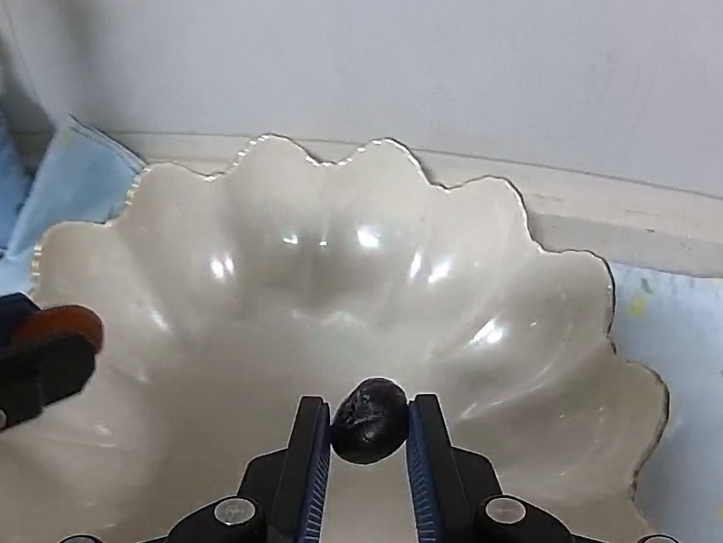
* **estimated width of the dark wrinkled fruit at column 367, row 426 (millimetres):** 21
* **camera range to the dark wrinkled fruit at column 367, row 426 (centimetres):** 12
